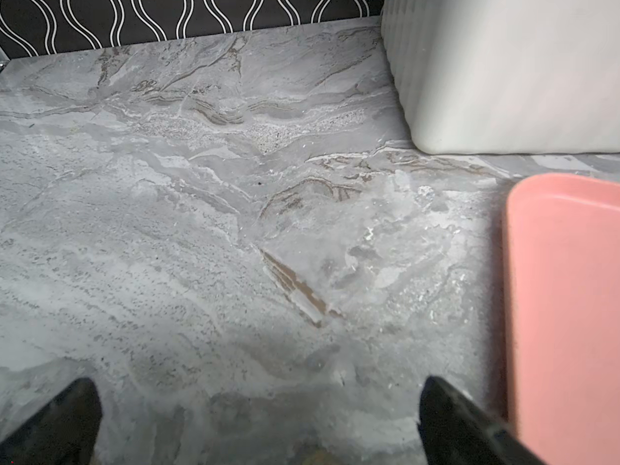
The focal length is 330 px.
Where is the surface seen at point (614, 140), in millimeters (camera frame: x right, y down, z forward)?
(177, -52, 224)

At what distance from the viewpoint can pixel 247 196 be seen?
0.21 meters

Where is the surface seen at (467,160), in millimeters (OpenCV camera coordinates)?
(101, -45, 235)

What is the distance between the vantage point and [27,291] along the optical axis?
167 mm

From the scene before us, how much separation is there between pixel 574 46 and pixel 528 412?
0.15 m

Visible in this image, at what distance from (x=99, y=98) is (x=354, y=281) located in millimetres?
278

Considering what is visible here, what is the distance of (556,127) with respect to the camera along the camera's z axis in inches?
8.46

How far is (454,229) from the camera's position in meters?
0.20

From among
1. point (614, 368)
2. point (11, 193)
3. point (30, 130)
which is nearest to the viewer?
point (614, 368)

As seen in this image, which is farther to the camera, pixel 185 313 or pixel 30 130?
pixel 30 130

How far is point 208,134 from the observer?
25.0cm

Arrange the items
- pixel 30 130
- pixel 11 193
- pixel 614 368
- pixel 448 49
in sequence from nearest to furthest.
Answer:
pixel 614 368 < pixel 448 49 < pixel 11 193 < pixel 30 130

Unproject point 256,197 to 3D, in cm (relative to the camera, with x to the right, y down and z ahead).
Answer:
(-3.6, -2.2, 21.3)

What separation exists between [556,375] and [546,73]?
135mm

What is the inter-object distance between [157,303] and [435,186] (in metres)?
0.18

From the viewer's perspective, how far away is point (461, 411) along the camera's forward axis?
0.09 metres

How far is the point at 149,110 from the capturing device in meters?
0.27

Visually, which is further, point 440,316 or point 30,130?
point 30,130

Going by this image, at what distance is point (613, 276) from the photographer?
185 millimetres

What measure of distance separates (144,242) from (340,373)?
129mm

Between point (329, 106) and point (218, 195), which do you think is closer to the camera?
point (218, 195)

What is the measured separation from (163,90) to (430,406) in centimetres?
30.3

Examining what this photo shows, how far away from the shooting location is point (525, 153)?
0.769ft
